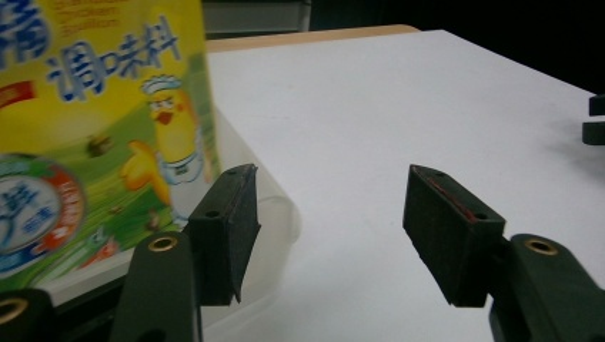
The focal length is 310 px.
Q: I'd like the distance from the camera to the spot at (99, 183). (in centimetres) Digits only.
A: 12.0
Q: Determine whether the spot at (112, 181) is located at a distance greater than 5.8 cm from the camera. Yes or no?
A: yes
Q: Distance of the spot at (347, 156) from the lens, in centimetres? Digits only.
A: 28.7
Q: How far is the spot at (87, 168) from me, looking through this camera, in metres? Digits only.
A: 0.116
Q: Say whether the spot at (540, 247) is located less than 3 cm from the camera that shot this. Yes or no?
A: no
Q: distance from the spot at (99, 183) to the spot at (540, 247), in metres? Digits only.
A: 0.142
